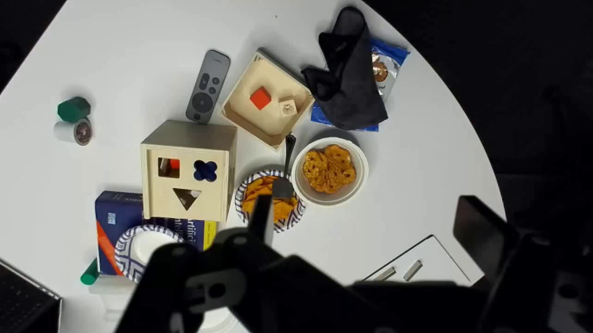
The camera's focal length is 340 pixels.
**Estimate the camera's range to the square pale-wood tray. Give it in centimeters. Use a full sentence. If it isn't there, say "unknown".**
The square pale-wood tray appears at a camera distance of 65.0 centimeters.

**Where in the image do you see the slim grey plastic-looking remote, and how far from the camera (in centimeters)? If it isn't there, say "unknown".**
(x=208, y=86), 64.6 centimeters

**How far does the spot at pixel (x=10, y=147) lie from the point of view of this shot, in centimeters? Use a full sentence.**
The spot at pixel (x=10, y=147) has a depth from the camera of 66.5 centimeters.

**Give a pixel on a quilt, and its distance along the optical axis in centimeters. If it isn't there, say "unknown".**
unknown

